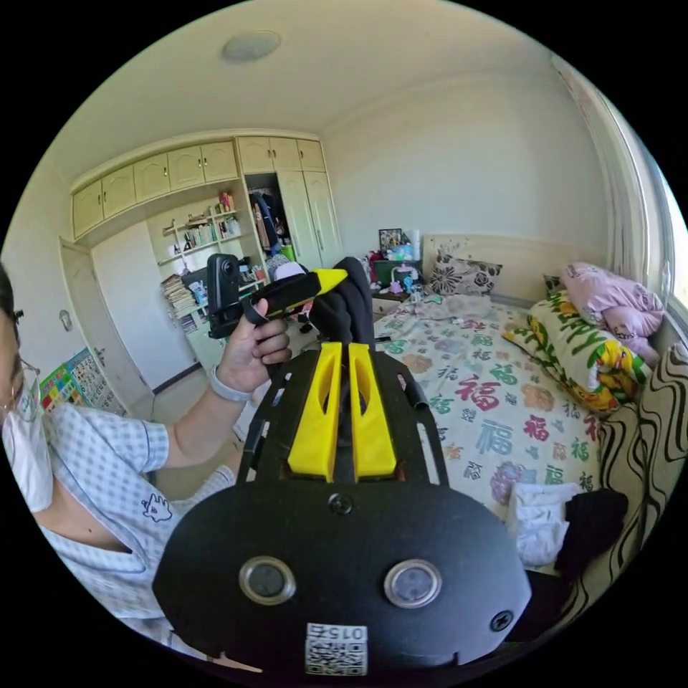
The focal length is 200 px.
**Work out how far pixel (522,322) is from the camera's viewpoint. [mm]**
Around 1012 millimetres.

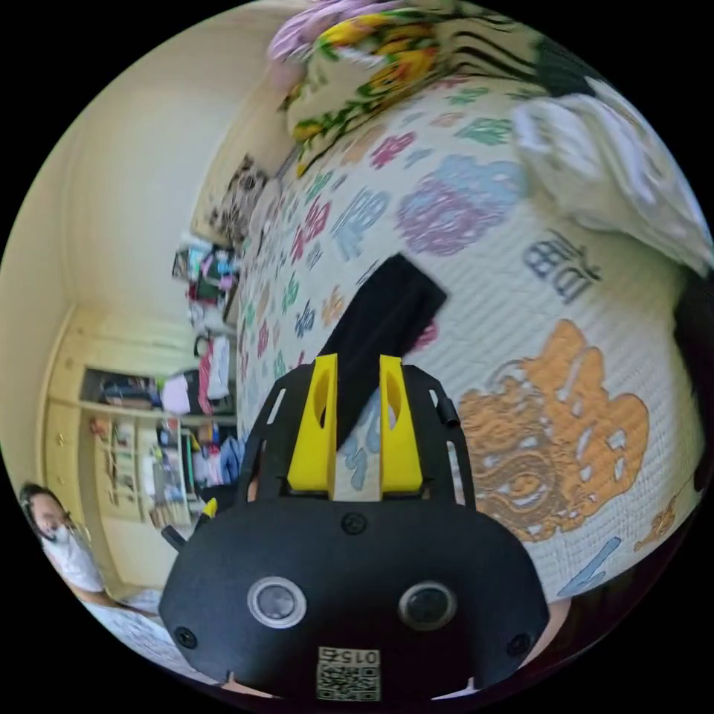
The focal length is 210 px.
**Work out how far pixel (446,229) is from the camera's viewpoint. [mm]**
Around 179 millimetres.

